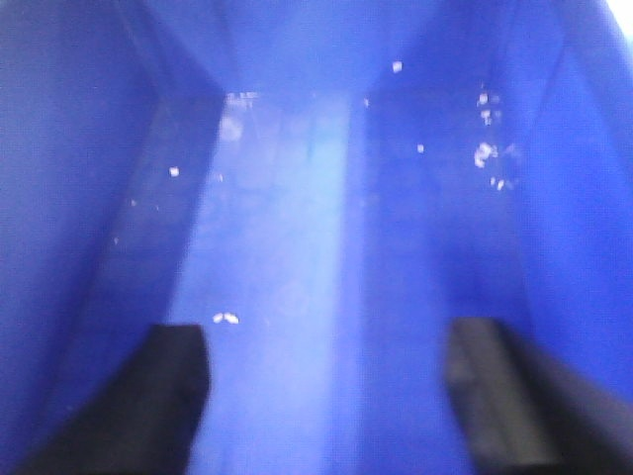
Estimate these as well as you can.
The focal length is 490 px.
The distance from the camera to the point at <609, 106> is 0.225 metres.
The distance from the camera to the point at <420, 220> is 0.371 metres.
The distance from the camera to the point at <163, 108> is 0.473 metres.
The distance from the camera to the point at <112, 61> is 0.402 metres.
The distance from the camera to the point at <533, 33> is 0.327 metres.
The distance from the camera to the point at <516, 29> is 0.363 metres.
